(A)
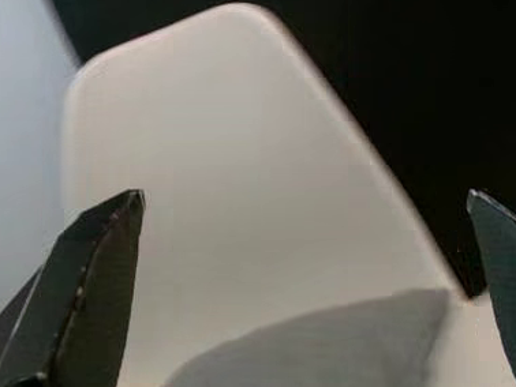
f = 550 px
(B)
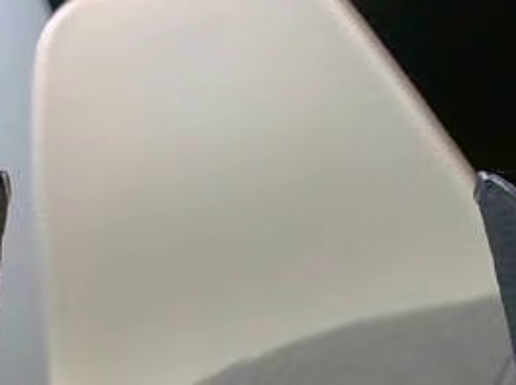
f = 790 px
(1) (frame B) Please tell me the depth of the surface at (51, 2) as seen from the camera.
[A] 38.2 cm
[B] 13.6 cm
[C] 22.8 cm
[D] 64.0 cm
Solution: [D]
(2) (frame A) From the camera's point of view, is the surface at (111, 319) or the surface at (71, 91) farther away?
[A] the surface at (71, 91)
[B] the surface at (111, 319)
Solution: [A]
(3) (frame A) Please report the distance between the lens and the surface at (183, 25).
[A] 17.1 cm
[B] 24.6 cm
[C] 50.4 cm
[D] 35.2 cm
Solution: [C]
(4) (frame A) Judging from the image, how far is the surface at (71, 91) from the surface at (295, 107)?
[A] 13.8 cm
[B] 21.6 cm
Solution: [B]
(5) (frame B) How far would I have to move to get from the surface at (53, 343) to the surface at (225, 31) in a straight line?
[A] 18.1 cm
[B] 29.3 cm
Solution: [B]
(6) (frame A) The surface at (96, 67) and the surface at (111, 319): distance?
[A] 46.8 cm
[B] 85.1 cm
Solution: [A]
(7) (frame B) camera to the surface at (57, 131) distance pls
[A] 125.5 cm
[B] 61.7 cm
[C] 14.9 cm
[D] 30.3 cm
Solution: [B]
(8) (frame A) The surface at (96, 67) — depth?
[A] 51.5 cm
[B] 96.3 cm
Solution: [A]
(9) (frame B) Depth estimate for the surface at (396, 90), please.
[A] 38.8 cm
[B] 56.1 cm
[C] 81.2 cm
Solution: [B]
